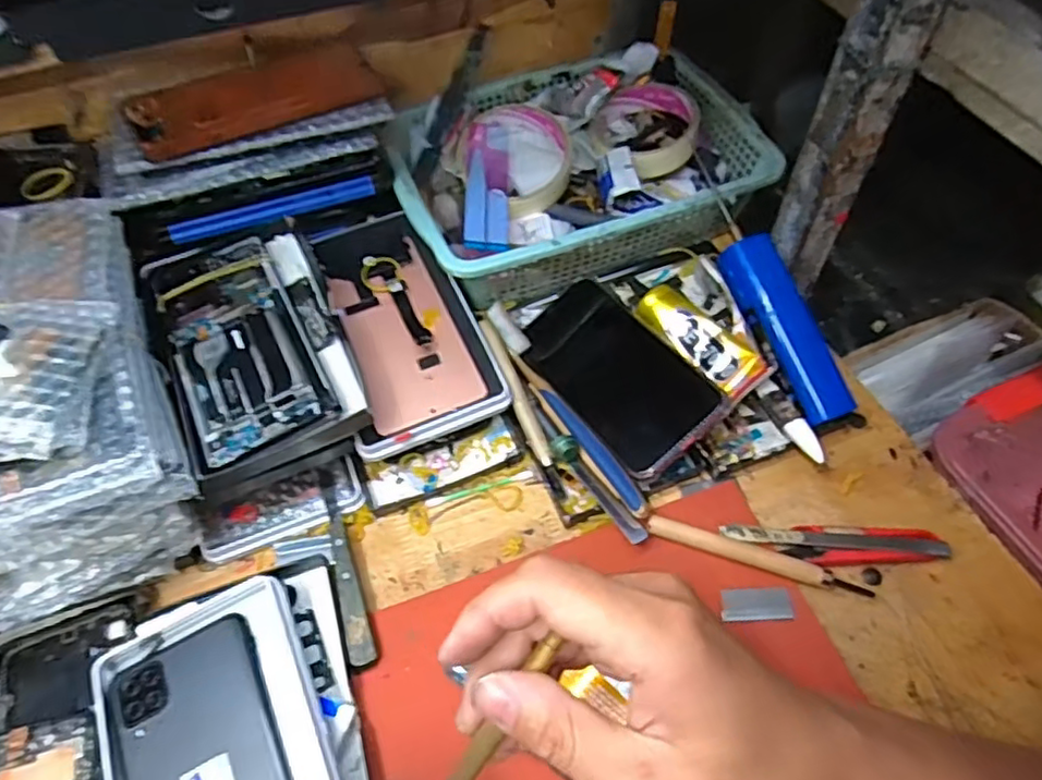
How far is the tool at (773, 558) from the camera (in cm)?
39.7
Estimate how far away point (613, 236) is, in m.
0.508
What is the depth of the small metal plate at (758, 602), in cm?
38.9
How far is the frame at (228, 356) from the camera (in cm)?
41.7
